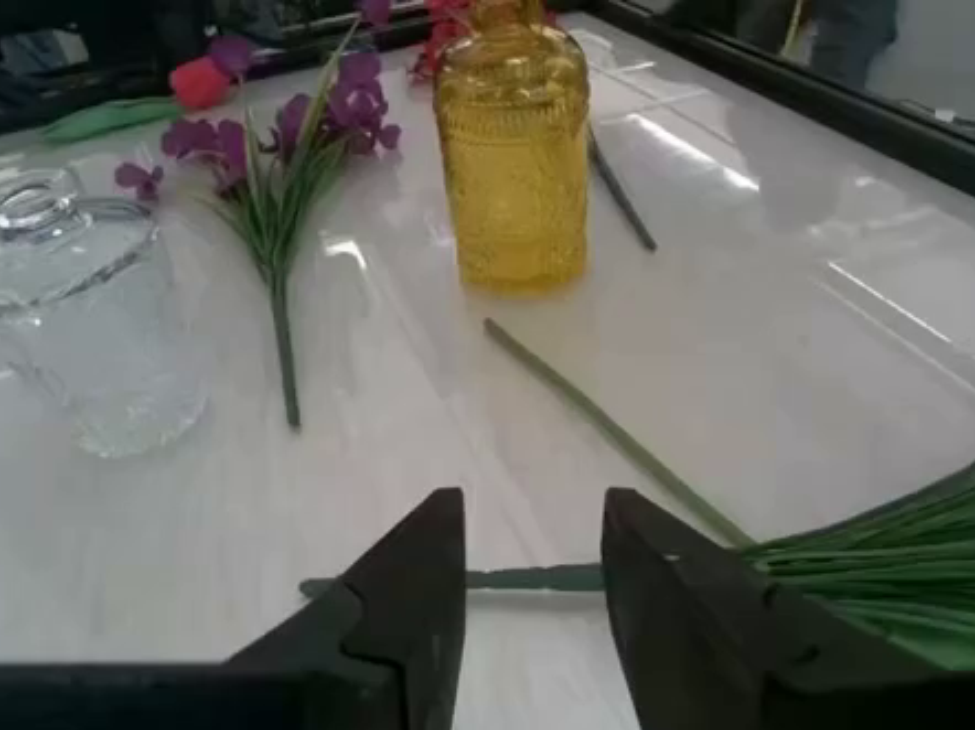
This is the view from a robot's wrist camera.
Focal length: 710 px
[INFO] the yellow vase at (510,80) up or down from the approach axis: up
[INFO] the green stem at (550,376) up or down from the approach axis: down
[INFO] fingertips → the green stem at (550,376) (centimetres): 17.4
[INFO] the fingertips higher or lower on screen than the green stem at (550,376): lower
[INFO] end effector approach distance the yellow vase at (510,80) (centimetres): 20.1
